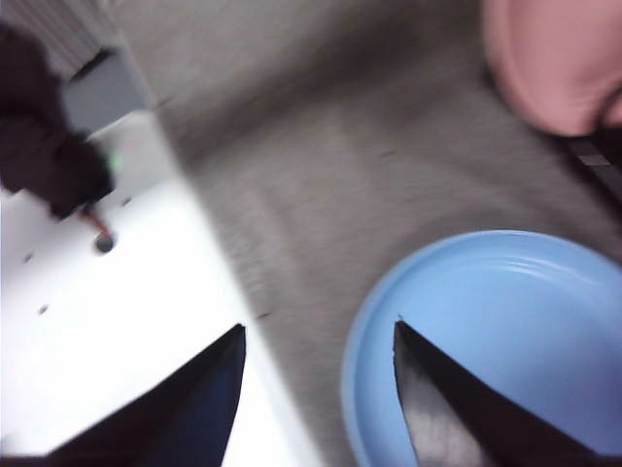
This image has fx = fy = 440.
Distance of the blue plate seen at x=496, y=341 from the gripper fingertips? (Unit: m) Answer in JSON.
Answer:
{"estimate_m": 0.205}
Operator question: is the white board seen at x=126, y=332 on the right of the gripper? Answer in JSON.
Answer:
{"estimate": false}
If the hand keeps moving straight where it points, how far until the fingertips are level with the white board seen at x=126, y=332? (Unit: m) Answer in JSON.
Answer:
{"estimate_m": 0.181}
